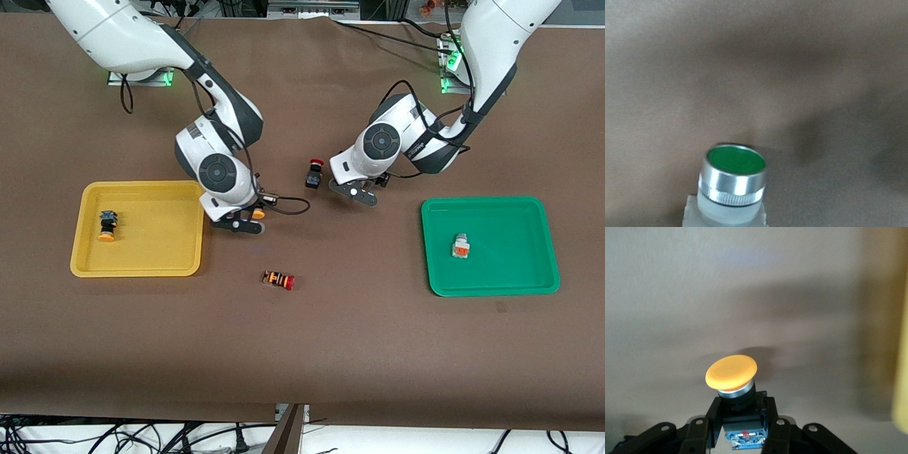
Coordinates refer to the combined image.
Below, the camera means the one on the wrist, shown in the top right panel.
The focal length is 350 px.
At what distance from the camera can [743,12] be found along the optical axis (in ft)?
0.45

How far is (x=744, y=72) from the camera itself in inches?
5.64

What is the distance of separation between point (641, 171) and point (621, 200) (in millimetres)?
18

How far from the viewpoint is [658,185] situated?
0.515 ft

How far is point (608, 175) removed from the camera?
0.15m

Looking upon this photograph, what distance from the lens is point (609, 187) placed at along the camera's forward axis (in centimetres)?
15.6

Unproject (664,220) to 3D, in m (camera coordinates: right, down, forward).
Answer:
(-0.044, 0.051, 0.163)

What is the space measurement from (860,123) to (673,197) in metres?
0.09

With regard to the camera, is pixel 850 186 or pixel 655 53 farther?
pixel 850 186

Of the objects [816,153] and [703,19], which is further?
[816,153]

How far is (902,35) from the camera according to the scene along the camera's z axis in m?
0.14

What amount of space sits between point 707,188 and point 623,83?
54 mm

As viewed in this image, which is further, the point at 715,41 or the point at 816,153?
the point at 816,153

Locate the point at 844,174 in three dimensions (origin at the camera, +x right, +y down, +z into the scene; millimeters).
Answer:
(42, 29, 164)

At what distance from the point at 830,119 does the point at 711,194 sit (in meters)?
0.06

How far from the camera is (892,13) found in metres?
0.14

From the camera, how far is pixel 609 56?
0.14m

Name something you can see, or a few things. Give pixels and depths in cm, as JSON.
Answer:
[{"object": "white-bodied green-capped button", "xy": [728, 215], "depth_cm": 13.5}]
